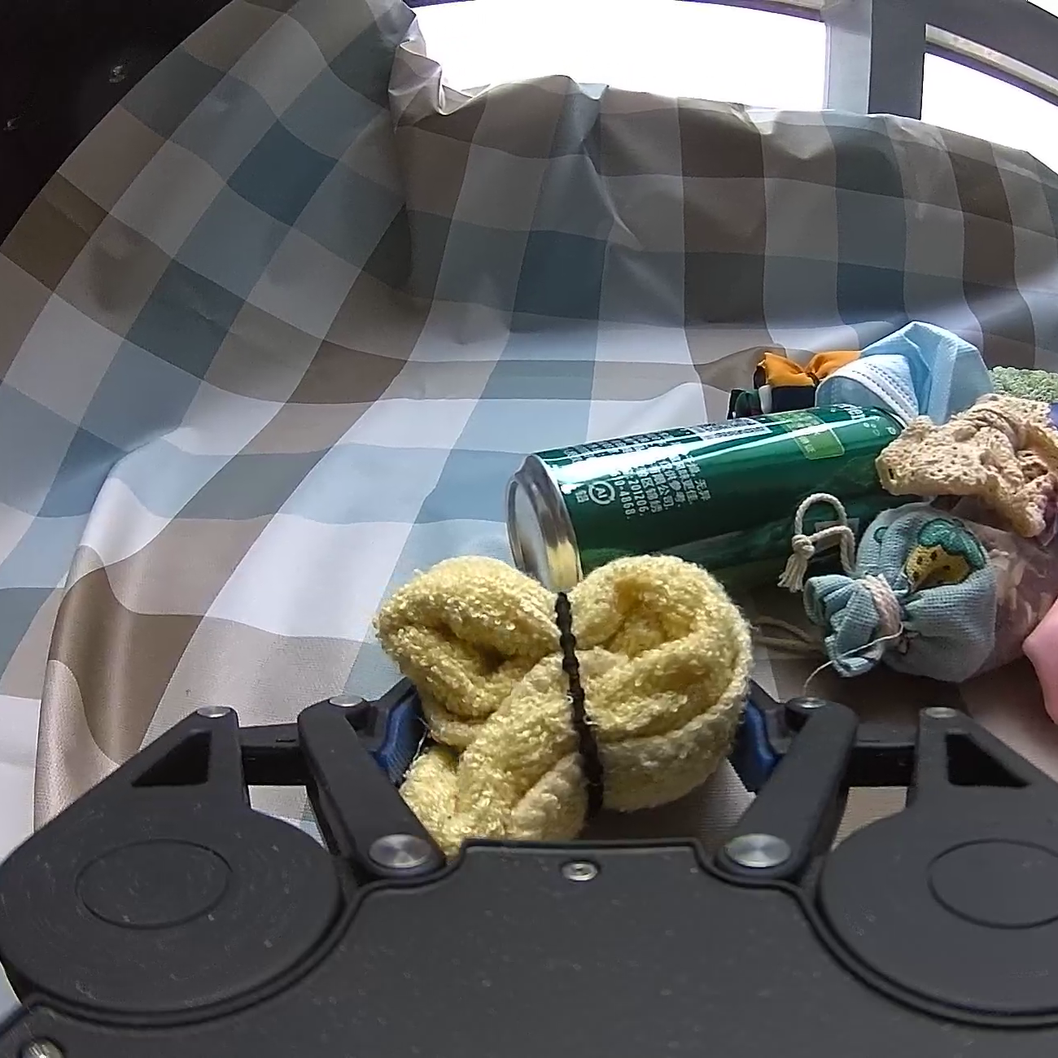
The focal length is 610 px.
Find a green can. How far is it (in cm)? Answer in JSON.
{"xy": [714, 494], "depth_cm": 16.9}
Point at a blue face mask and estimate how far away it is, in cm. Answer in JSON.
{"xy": [922, 369], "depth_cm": 21.7}
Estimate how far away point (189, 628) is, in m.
0.178
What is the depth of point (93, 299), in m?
0.265
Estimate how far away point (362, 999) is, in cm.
3.9
